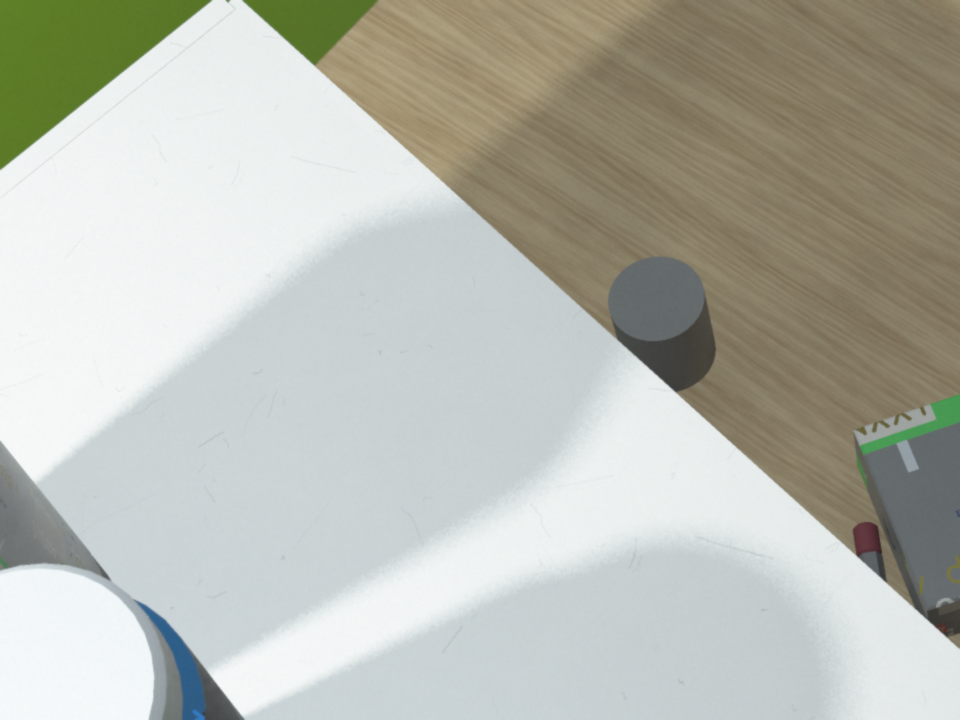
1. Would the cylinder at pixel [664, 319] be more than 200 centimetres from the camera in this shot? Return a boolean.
False
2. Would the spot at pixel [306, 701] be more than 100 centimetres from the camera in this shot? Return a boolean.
False
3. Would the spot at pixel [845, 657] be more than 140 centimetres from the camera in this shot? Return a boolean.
False
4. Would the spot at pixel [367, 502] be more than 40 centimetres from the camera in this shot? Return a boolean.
True
